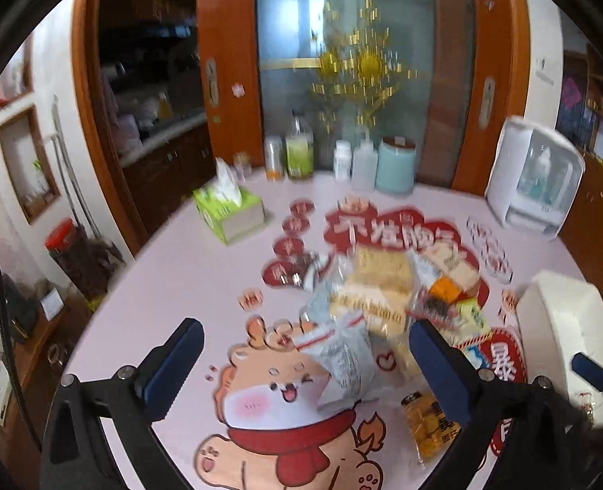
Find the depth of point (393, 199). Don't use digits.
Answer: five hundred eighty-three millimetres
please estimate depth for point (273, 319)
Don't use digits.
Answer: three hundred thirty-four millimetres
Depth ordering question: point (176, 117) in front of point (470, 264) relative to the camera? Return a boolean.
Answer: false
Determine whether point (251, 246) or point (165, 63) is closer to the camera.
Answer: point (251, 246)
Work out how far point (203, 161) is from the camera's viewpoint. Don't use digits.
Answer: one thousand six hundred ninety-nine millimetres
